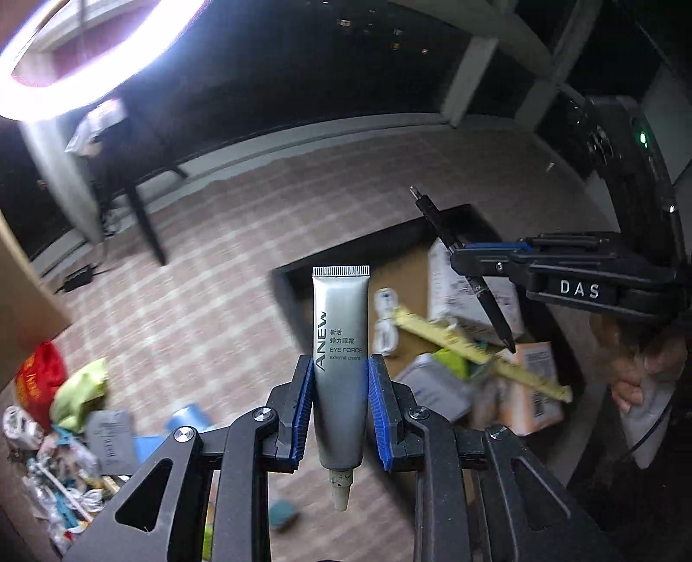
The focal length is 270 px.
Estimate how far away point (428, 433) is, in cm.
6.9
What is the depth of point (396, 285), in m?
0.313
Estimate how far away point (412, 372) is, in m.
0.216
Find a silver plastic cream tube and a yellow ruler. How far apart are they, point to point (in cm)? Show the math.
Silver plastic cream tube: pixel (340, 359), depth ≈ 10.9 cm
Yellow ruler: pixel (479, 351), depth ≈ 24.6 cm
Difference in the image plane ≈ 14.8 cm
Depth difference = 24.6 - 10.9 = 13.7 cm
Straight-line distance = √(difference in the image plane² + depth difference²) = √(14.8² + 13.7²) = 20.2 cm
